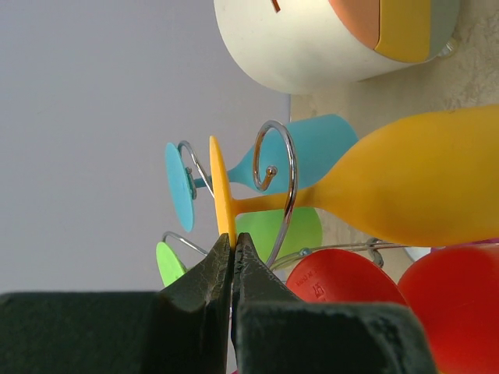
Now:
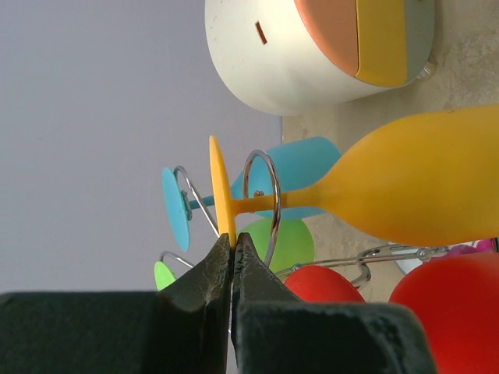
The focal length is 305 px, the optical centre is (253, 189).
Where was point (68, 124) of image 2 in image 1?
[68, 97]
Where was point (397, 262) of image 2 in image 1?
[406, 250]
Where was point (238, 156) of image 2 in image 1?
[243, 136]
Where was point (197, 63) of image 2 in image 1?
[203, 36]
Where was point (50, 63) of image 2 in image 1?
[48, 31]
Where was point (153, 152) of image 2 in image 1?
[156, 129]
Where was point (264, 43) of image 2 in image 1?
[277, 11]
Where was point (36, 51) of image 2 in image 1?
[33, 17]
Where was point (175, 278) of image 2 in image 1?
[177, 259]
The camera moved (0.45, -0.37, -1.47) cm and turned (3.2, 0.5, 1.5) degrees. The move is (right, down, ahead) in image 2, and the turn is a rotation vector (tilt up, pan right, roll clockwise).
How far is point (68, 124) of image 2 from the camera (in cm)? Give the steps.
Match in image 1: (68, 97)
Lens distortion: small
Without the rotation = (68, 97) rotated by (-3.2, -0.5, -1.5) degrees = (65, 120)
Disparity in y = 120 − 124 = -4 px, too small to triangulate
Estimated depth ≈ 47.0 cm
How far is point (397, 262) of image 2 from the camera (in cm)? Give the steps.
Match in image 1: (406, 250)
Lens distortion: small
Without the rotation = (406, 250) rotated by (-3.2, -0.5, -1.5) degrees = (406, 264)
Disparity in x = 406 − 397 = 9 px, too small to triangulate
Estimated depth ≈ 45.1 cm
